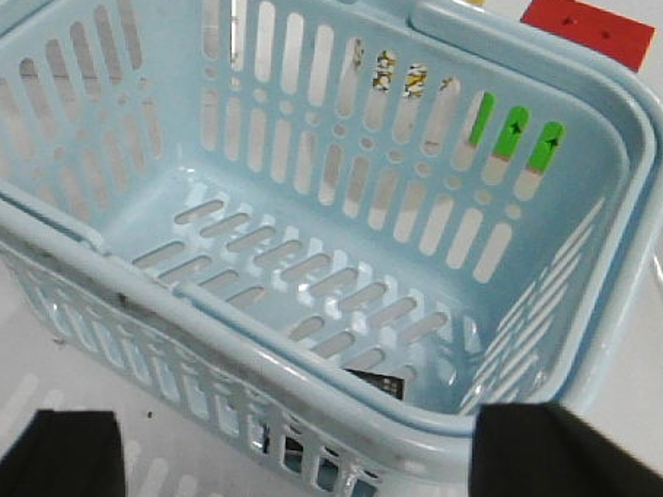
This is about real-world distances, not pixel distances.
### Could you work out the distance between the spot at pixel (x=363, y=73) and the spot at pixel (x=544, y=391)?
0.220 m

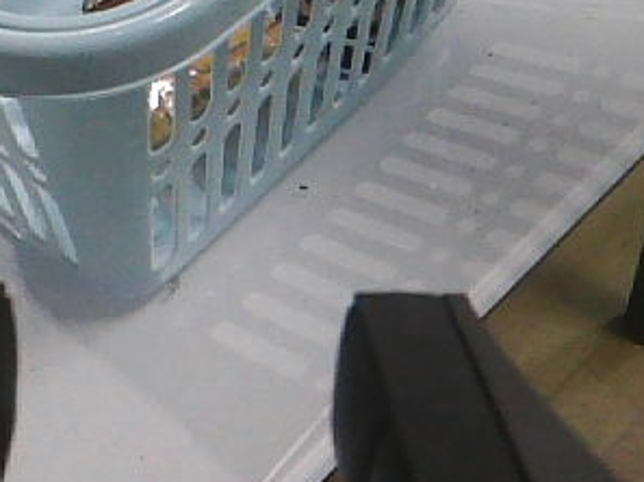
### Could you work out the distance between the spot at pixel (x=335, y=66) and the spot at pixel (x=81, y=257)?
0.133 m

